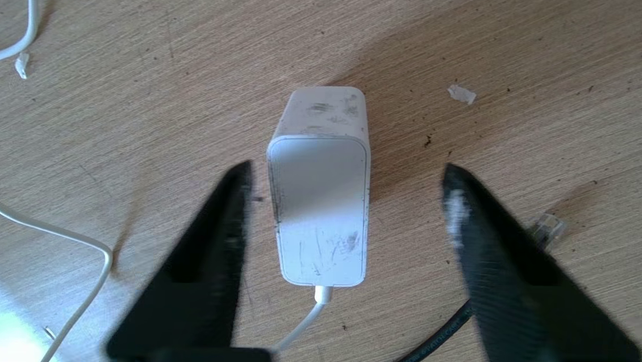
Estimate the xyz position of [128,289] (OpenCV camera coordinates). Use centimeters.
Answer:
(-10.6, 6.0, 20.0)

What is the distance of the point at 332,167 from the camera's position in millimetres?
113

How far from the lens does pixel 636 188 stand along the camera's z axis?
162mm

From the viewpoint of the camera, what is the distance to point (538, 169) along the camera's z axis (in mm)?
165

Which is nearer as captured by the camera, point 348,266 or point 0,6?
point 348,266

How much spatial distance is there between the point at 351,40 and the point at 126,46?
4.17 inches

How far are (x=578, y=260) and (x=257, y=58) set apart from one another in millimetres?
175

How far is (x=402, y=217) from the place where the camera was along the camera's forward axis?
175 mm

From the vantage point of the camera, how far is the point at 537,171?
0.165 meters

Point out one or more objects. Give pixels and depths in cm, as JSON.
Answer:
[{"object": "desk", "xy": [521, 48], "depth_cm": 15.9}, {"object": "adapter", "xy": [320, 207], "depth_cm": 11.9}]

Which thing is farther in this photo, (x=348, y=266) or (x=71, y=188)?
(x=71, y=188)

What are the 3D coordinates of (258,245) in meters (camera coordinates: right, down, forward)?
(-0.031, 0.033, 0.185)

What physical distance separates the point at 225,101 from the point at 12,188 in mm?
130

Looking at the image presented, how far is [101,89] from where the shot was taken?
18.0 cm

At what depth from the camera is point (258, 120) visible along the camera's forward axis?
0.576 ft

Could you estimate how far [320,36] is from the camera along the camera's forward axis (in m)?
0.166
